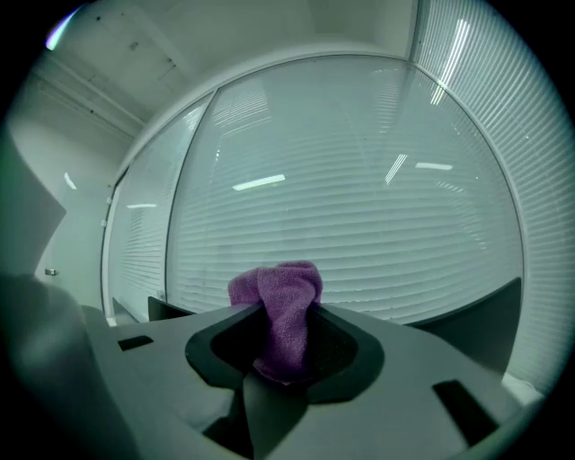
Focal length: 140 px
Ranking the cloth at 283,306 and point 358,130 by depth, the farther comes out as point 358,130.
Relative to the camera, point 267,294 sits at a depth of 0.095 meters.
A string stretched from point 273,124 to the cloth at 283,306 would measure 0.504 meters.
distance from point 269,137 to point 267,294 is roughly 0.440 meters
